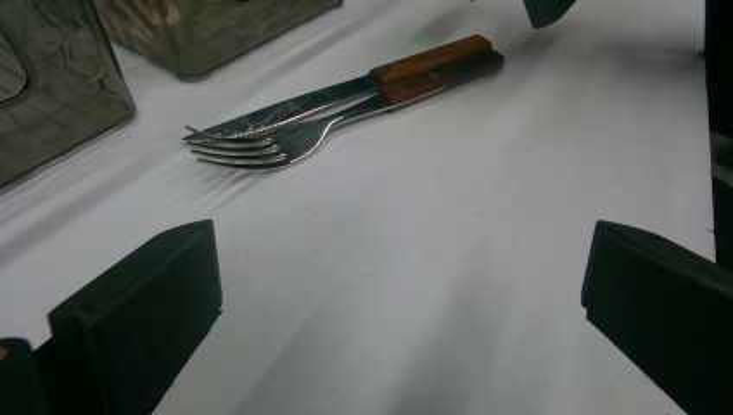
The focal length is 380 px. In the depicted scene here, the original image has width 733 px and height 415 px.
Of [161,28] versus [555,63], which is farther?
[555,63]

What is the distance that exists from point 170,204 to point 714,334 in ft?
0.553

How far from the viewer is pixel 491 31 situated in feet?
0.957

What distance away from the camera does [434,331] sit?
0.443ft

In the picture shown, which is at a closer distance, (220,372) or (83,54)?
(220,372)

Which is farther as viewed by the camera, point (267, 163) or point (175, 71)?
point (175, 71)

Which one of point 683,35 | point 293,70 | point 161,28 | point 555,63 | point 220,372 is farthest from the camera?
point 683,35

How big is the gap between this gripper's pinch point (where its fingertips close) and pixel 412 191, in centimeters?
6.6

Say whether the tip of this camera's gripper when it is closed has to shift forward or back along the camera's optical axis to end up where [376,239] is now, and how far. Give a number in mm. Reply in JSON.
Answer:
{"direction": "forward", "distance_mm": 43}

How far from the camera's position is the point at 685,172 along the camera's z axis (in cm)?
21.1

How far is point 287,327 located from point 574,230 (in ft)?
0.443

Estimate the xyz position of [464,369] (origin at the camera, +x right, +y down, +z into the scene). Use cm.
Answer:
(3.3, 5.5, 12.8)

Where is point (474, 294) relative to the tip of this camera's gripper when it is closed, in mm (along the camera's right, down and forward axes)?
(33, 27, 33)

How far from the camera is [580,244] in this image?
0.169 m

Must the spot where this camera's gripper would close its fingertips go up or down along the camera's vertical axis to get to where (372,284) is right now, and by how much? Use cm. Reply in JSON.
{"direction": "down", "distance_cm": 2.2}

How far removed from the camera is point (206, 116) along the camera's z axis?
19.0cm

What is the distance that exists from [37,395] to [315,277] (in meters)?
0.101

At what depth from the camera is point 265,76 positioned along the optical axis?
0.217 metres

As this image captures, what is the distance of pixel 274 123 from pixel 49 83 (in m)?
0.088

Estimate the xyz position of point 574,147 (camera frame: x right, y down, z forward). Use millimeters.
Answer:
(118, -34, 212)

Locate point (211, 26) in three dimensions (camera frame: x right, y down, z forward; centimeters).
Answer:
(-8.1, -9.4, 19.4)

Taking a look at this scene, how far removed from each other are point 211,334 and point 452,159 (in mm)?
135

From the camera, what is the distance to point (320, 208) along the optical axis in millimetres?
163

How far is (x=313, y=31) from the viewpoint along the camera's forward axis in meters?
0.256

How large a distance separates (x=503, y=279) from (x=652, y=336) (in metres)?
0.090

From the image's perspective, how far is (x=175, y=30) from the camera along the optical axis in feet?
0.611

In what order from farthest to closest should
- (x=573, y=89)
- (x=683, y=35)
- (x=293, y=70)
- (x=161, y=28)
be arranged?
(x=683, y=35), (x=573, y=89), (x=293, y=70), (x=161, y=28)
